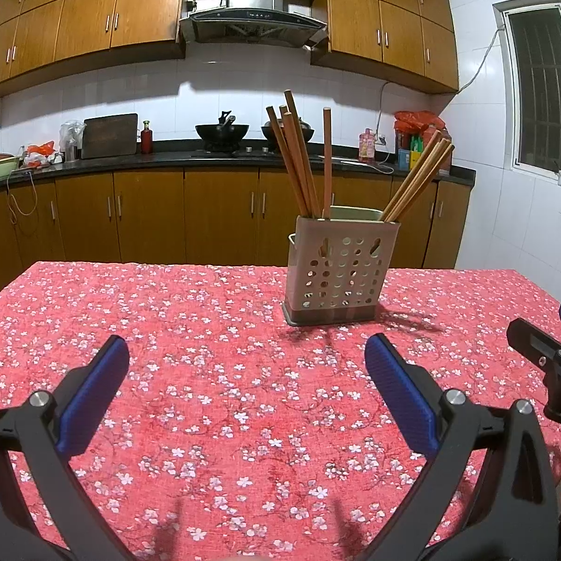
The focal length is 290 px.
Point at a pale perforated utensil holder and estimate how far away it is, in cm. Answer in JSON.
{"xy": [338, 258], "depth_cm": 33.2}
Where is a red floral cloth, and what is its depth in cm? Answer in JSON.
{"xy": [244, 433], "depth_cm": 21.4}
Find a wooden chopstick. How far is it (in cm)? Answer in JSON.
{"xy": [271, 110], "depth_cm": 25.1}
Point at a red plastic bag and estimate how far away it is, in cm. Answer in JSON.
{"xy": [411, 123], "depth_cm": 174.9}
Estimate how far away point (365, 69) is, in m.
1.61
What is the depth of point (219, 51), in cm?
162.4
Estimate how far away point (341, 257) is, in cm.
33.2
